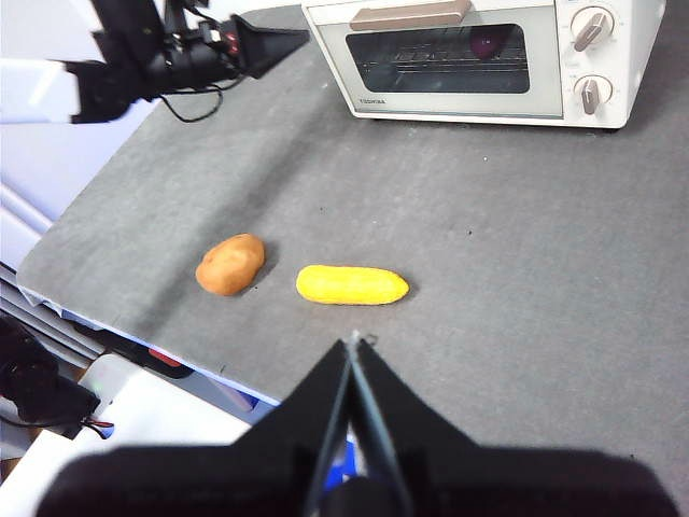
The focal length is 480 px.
how far away is the point at (198, 110) from the camera in this shot
Use centimeters.
94.9 centimetres

Can you estimate how far the oven at (539, 101) is from the eggplant at (487, 44)? Use centimeters.
8.8 centimetres

From the viewpoint of this shot, is the oven at (539, 101) under 20 centimetres away?
no

I'm trying to figure out if the point at (472, 142) or the eggplant at (487, 44) is closer to the camera. Which?
the eggplant at (487, 44)

depth of the point at (80, 303)
Use centimeters.
74.3 centimetres

